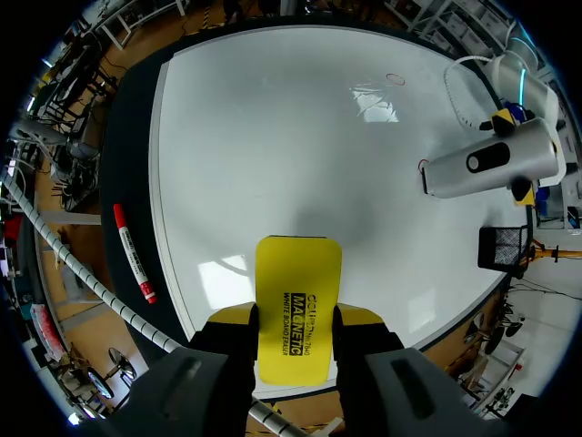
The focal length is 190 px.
The point at (359, 283) lies at roughly 201 millimetres from the camera.
The z-distance from the camera to the eraser @ (297, 301) is 106 millimetres.
The camera sees the point at (339, 206) at a depth of 202 millimetres.
The Euclidean distance from the eraser @ (297, 301) to the point at (282, 262) measures 25 millimetres.
The depth of the point at (395, 75) is 217 millimetres.
Of the point at (220, 294) and the point at (282, 262), the one nearer the lens is the point at (282, 262).
The point at (245, 203) sits 195 millimetres from the camera.
In the real scene, the point at (395, 75) and the point at (220, 294) are separated by 412 millimetres, point to point.
